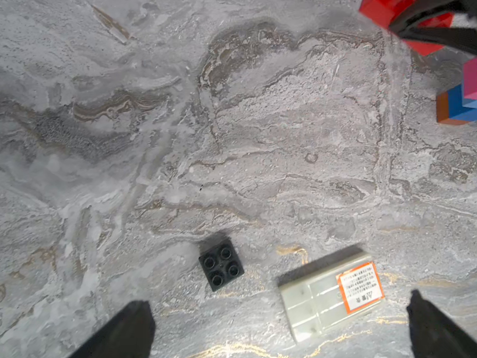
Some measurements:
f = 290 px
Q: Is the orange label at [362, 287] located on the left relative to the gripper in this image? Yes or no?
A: no
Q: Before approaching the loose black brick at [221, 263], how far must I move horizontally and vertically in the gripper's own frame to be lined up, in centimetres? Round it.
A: The gripper should go 5 cm to the left and 11 cm down.
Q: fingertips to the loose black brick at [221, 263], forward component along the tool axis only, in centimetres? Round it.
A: About 13 cm.
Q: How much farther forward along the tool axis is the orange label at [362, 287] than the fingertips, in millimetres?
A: 135 mm in the pointing direction.
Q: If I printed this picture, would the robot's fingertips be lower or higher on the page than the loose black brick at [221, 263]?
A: The robot's fingertips are lower in the picture.
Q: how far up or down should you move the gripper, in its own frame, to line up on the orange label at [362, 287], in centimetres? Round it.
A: For the arm to point straight at the orange label at [362, 287], its up/down shift in the gripper's frame is 15 cm down.
